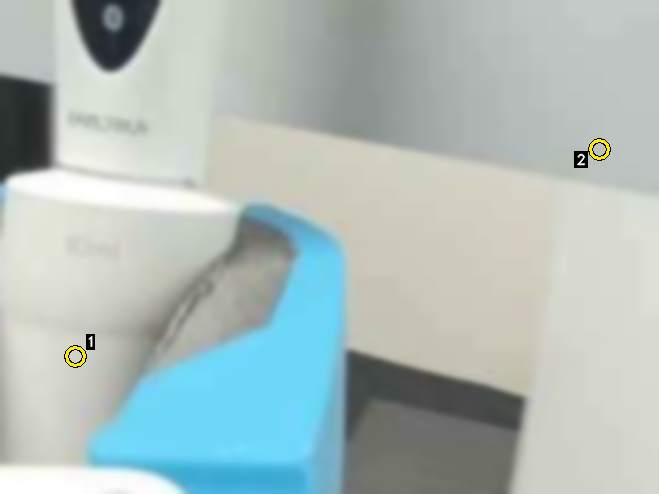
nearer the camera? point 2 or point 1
Closer: point 1
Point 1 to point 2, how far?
Best guess: 107 millimeters.
